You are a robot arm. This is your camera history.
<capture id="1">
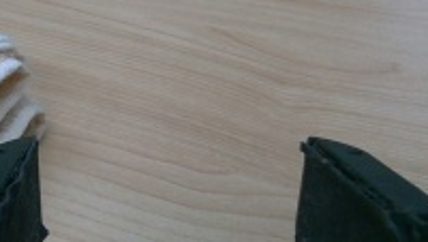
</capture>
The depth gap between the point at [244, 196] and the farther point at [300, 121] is 0.031 metres.
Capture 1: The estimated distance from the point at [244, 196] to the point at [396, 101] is 0.094 metres.
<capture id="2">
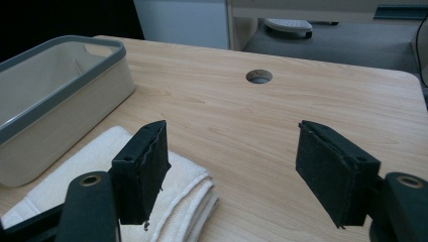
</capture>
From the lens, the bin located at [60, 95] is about 0.288 metres away.
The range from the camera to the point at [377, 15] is 1.105 metres.
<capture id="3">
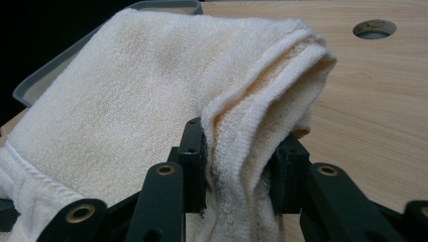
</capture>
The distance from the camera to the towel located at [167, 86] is 0.104 metres.
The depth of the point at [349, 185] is 0.062 metres.
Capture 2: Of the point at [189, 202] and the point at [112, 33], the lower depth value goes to the point at [189, 202].
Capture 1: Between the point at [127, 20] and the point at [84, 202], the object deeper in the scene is the point at [127, 20].
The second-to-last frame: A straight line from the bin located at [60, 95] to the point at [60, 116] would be 0.030 metres long.
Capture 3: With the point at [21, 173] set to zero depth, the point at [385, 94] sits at 0.114 metres.
